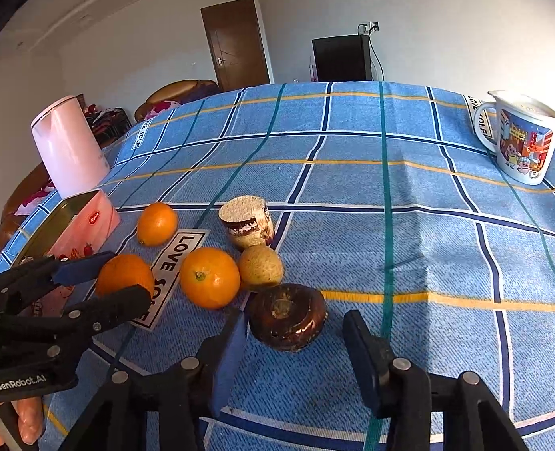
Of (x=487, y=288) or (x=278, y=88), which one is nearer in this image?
(x=487, y=288)

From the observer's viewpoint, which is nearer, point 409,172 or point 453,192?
point 453,192

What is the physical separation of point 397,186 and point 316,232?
0.088m

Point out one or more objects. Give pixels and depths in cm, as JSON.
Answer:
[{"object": "dark brown fruit", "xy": [286, 316], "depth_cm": 10.4}, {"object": "small tan fruit", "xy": [260, 265], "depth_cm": 13.3}]

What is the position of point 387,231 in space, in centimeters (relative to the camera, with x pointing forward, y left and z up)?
(15.5, -7.5, -0.3)

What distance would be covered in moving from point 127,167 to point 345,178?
1.336ft

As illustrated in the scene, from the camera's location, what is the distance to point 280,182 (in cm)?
23.6

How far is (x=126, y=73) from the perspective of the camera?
2.926 meters

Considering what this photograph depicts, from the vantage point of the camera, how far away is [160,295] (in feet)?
0.513

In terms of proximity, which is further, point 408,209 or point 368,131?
point 368,131

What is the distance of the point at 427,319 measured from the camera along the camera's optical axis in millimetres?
102

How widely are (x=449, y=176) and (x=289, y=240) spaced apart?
0.572 feet

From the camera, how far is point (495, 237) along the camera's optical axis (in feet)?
0.432

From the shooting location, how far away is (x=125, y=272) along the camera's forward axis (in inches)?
5.30

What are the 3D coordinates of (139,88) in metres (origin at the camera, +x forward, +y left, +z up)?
(3.160, 2.304, 2.347)

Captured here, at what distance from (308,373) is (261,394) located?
0.083 ft

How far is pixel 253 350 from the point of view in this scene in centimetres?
11.6

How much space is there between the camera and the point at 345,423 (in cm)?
7.6
